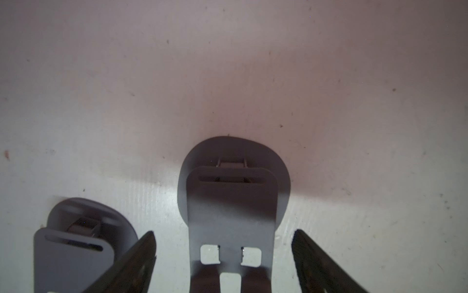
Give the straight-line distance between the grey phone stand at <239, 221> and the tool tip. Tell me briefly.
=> Roughly 0.6 inches.
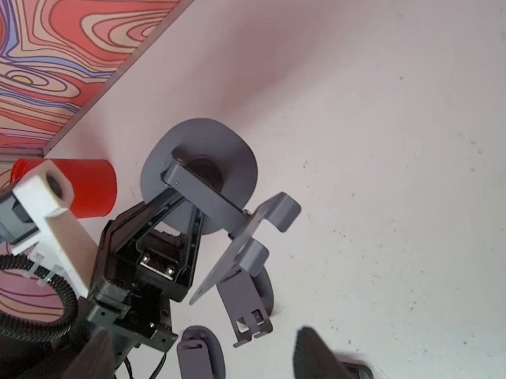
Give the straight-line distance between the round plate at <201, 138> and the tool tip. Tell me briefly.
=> Roughly 6.6 inches.
